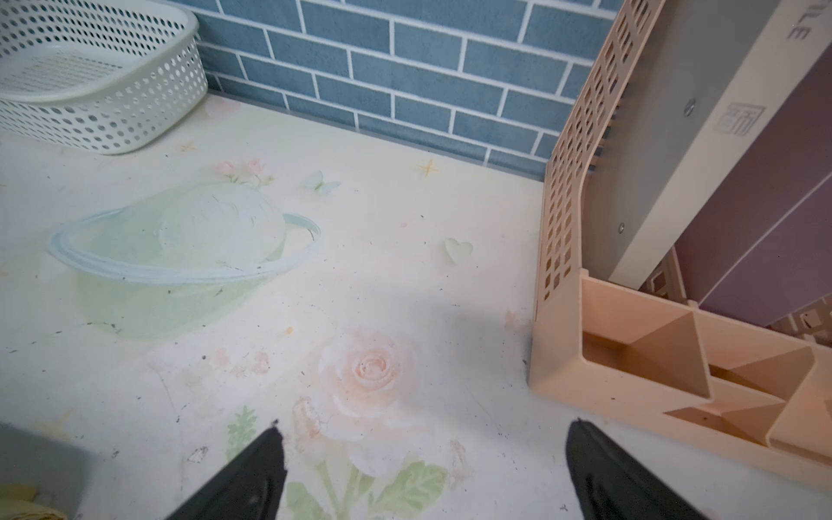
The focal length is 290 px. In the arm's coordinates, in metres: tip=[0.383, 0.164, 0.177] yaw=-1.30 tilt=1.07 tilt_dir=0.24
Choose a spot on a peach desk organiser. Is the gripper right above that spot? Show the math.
Peach desk organiser: pixel (726, 385)
Going straight down, the gripper lands at: (407, 466)
Offset right in the image ≈ 0.242 m
Offset up in the image ≈ 0.049 m
Image right, in the arm's axes = (cos(yaw), sin(yaw)) = (cos(-1.30), sin(-1.30)) = (0.267, -0.964)
Image up, in the arm's axes = (-sin(yaw), cos(yaw)) = (0.964, 0.267)
Move = offset right × image right + offset up × image up = 0.242 × (0.267, -0.964) + 0.049 × (0.964, 0.267) = (0.112, -0.220) m
Target = tip + move = (0.383, 0.164) + (0.112, -0.220) = (0.495, -0.056) m
Length of the move = √(0.112² + (-0.220)²) = 0.247 m
Lined up (within 0.02 m)? 0.247 ≥ 0.02, so no
